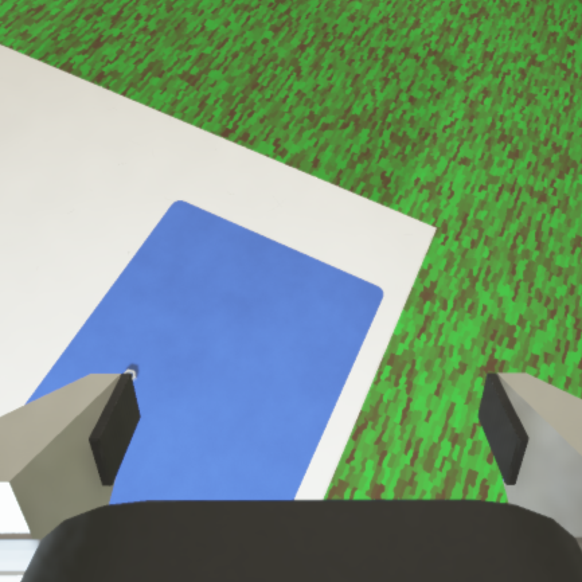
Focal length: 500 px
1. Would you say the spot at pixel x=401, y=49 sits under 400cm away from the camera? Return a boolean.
True
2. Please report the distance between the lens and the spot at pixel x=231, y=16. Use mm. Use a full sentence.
Looking through the camera, the spot at pixel x=231, y=16 is about 2022mm away.
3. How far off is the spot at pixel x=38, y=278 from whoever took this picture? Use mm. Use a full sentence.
The estimated depth of the spot at pixel x=38, y=278 from the camera is 464mm.
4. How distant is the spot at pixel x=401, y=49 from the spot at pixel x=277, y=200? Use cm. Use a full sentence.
A straight line from the spot at pixel x=277, y=200 to the spot at pixel x=401, y=49 would be 176.9cm long.
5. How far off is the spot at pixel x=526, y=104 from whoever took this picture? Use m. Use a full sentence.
The z-distance from the camera to the spot at pixel x=526, y=104 is 1.883m.
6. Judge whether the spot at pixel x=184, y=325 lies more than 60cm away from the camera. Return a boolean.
False
